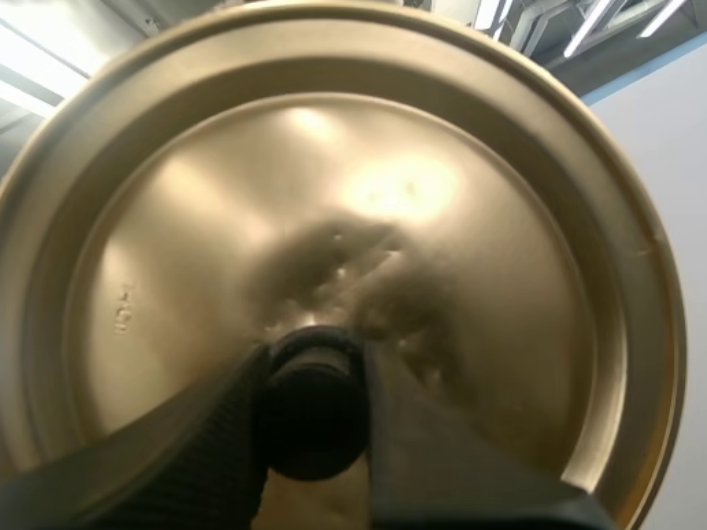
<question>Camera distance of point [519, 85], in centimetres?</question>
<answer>Approximately 12.1 cm.</answer>
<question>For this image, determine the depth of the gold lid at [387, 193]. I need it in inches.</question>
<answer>About 5.2 in.</answer>
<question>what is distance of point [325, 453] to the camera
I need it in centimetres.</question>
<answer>Somewhere near 11.1 cm.</answer>
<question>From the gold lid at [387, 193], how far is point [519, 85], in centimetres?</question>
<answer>Best guess: 4.1 cm.</answer>
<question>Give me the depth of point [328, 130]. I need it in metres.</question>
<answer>That's 0.131 m.</answer>
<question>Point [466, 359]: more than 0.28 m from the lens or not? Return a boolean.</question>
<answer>false</answer>
